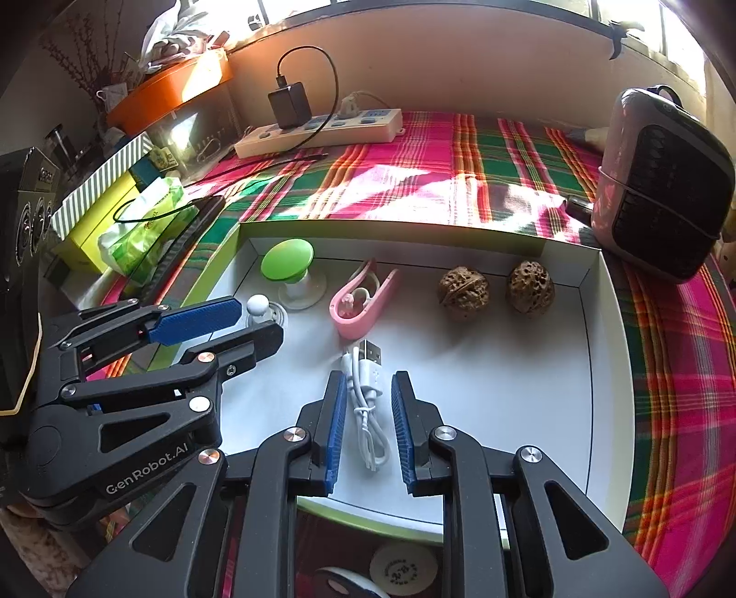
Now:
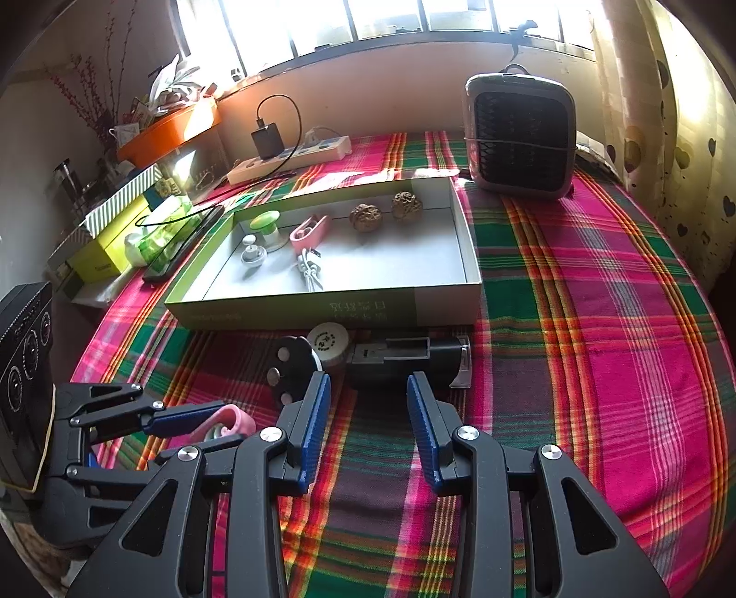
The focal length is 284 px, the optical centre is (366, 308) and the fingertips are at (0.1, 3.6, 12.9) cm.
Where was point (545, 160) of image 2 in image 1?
[690, 243]
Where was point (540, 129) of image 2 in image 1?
[699, 198]
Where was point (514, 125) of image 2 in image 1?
[673, 180]
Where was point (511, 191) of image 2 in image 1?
[639, 265]
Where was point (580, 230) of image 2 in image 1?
[695, 341]
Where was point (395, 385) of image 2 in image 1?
out of view
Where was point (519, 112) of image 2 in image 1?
[683, 165]
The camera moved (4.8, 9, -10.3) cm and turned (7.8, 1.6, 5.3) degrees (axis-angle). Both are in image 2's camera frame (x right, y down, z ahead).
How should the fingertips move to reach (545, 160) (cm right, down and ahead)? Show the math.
Match in image 1: (690, 243)
Lens distortion: too large to triangulate
Depth by eye ≈ 20.5 cm
Right of the camera ≈ 17.3 cm
Down from the camera ≈ -14.3 cm
Offset = (right, down, depth) - fingertips = (17.3, -14.3, 20.5) - (0.1, 3.6, 12.9) = (17.2, -17.9, 7.6) cm
If I closed now, would that point be between the fingertips? no
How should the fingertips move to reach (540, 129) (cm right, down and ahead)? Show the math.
Match in image 1: (699, 198)
Lens distortion: too large to triangulate
Depth by eye ≈ 18.6 cm
Right of the camera ≈ 16.2 cm
Down from the camera ≈ -16.7 cm
Offset = (right, down, depth) - fingertips = (16.2, -16.7, 18.6) - (0.1, 3.6, 12.9) = (16.1, -20.3, 5.7) cm
If I closed now, would that point be between the fingertips? no
